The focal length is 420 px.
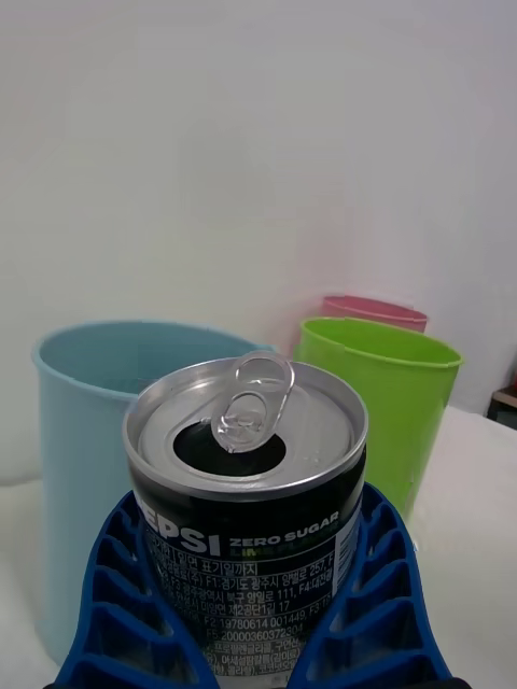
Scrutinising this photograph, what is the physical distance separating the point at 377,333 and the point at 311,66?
1.196 ft

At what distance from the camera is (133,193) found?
0.46m

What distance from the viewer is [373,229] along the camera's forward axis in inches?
28.95

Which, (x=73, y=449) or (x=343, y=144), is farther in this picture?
(x=343, y=144)

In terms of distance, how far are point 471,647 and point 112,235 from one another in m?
0.52

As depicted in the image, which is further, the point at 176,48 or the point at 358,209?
the point at 358,209

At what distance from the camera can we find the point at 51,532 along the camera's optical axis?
0.26 meters

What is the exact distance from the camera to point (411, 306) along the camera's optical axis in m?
0.90

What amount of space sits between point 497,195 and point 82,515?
1.08 m

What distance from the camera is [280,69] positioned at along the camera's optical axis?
20.75 inches

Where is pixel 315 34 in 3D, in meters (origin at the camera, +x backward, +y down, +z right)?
(-0.541, -0.403, 0.075)

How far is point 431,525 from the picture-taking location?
51.2 centimetres

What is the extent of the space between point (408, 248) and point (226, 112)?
0.47 meters

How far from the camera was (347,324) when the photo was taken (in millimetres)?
510

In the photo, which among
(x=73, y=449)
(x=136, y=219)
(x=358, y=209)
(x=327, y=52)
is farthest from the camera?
(x=358, y=209)

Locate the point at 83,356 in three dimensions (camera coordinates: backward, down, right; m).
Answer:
(-0.318, 0.008, -0.131)

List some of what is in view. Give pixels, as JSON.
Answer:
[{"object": "can", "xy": [251, 506]}]

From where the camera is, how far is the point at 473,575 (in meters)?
0.44
